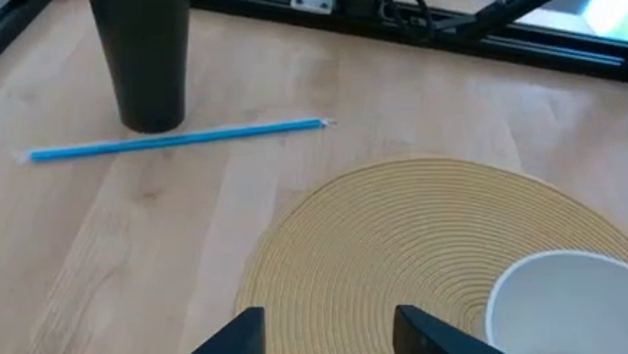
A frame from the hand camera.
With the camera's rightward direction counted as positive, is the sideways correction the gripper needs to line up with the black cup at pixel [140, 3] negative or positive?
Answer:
negative
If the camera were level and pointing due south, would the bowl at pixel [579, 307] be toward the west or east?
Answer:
west
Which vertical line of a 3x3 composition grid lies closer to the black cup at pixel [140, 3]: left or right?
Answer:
left
